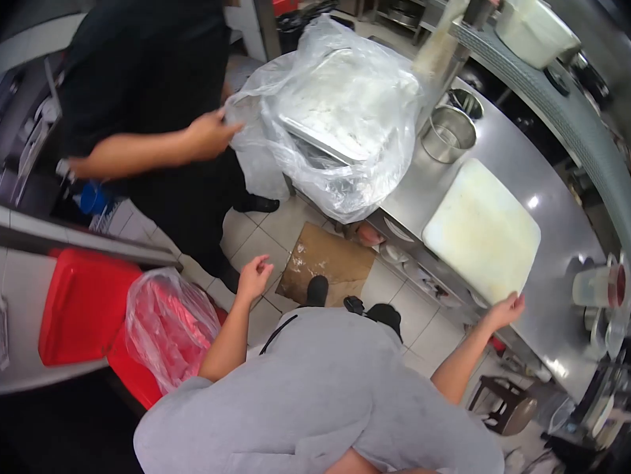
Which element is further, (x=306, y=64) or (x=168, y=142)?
(x=306, y=64)

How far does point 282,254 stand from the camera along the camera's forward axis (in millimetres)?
1446

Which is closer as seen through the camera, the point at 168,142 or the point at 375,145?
the point at 168,142

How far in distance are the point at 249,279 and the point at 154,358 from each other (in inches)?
33.87

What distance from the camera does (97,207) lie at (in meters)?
1.44

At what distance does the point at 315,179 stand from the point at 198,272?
4.906ft

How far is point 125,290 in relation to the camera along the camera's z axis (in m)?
0.80

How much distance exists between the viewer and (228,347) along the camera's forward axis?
1.367 feet

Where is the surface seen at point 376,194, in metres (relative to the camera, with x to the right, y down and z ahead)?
(0.149, -0.105, 0.579)

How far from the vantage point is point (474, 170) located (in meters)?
0.59

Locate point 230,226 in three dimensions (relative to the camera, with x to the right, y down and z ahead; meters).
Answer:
(-0.545, -0.065, 1.496)

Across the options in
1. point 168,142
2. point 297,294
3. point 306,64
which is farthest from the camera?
point 297,294

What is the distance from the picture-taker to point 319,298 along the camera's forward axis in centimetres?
134.7

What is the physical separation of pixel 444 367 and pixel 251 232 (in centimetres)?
129.0

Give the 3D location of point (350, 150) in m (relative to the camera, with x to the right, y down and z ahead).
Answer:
(0.093, -0.232, 0.619)

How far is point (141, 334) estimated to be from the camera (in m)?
0.85

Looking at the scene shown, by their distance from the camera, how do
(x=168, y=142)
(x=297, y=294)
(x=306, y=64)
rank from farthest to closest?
(x=297, y=294), (x=306, y=64), (x=168, y=142)

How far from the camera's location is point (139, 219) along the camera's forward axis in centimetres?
154.5

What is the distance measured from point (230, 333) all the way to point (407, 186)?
571 mm

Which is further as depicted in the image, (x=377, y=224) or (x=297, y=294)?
(x=297, y=294)

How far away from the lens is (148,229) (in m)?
1.53

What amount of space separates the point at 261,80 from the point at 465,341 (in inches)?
35.59

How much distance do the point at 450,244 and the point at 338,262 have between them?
87.6cm
